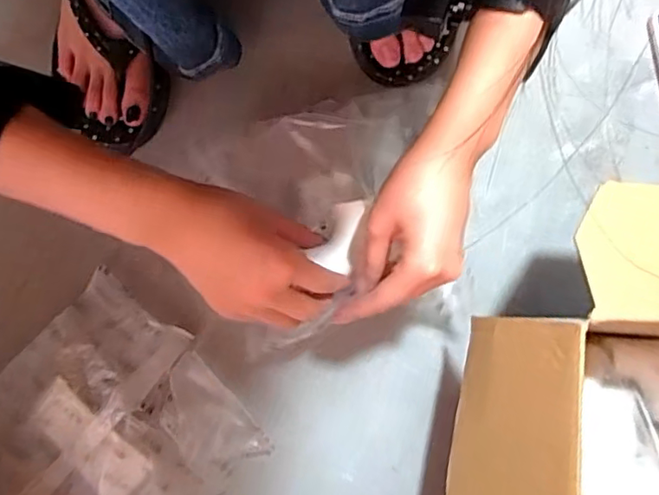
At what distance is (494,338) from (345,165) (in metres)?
0.162

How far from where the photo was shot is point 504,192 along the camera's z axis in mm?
494

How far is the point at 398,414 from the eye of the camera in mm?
465

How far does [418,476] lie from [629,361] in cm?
18.4

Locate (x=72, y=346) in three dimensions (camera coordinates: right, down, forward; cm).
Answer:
(-19.6, 7.4, 42.3)

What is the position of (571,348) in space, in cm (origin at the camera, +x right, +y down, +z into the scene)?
(13.5, 5.4, 32.9)

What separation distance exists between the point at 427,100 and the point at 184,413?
0.310 meters

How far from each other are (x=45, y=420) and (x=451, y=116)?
1.221 feet

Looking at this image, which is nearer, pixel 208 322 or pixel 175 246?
pixel 175 246

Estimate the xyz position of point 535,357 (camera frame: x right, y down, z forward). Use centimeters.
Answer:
(12.2, 6.4, 35.0)

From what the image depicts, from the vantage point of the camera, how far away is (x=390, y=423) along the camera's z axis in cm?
46.4

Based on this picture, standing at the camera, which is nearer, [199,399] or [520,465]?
[520,465]

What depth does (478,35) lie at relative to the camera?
336mm

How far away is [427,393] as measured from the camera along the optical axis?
46.7 centimetres

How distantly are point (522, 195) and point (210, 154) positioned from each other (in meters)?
0.268

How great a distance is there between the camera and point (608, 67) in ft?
1.654

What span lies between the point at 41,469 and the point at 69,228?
0.192m

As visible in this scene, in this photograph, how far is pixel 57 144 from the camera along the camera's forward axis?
0.307m

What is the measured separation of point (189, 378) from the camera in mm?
438

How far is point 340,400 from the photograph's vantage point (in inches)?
18.32

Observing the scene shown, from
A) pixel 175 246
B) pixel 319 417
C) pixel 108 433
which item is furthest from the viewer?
pixel 319 417

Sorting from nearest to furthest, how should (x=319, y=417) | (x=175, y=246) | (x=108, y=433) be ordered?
(x=175, y=246) < (x=108, y=433) < (x=319, y=417)

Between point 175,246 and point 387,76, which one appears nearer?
point 175,246
